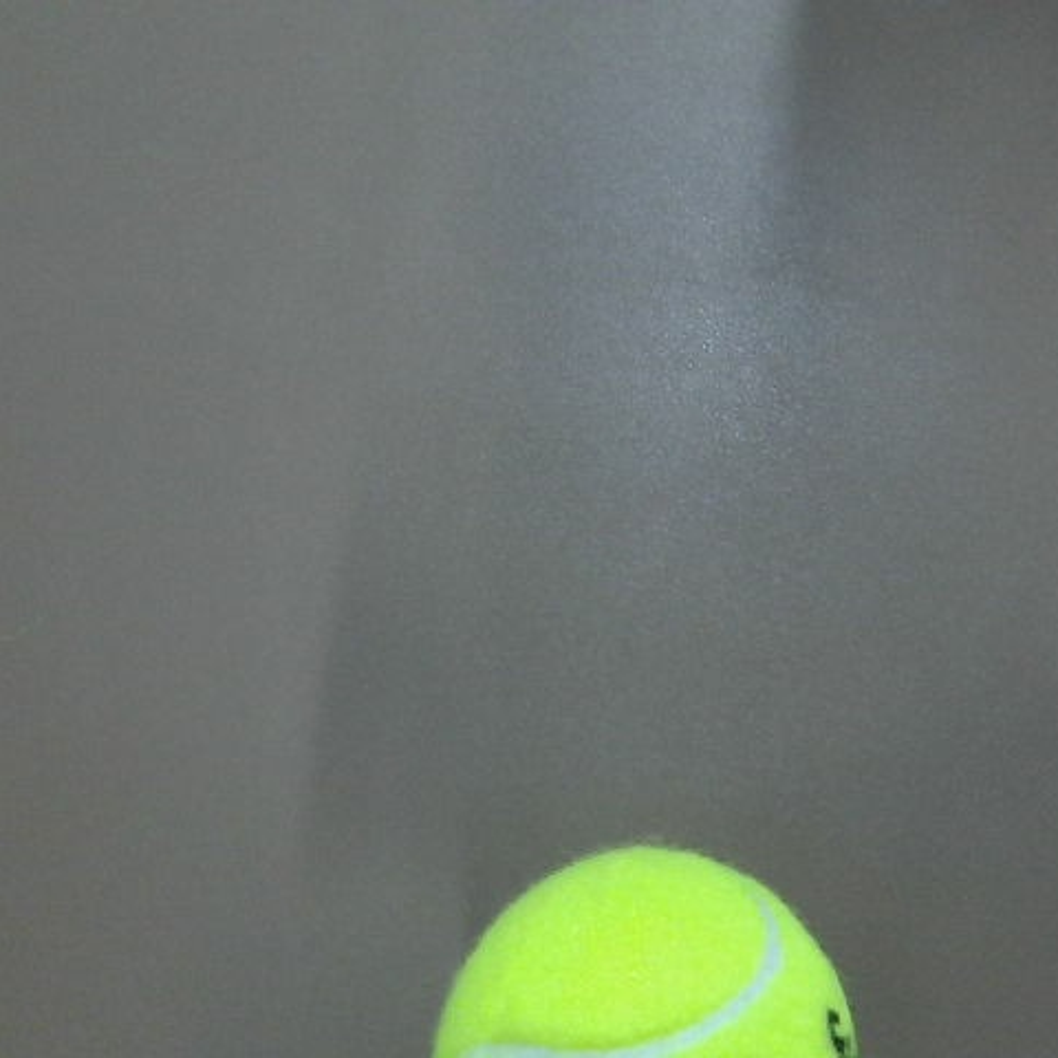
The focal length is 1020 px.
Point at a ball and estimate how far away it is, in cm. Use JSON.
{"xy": [640, 953], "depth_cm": 15.0}
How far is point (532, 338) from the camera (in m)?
0.240
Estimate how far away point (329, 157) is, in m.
0.250
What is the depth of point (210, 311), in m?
0.239
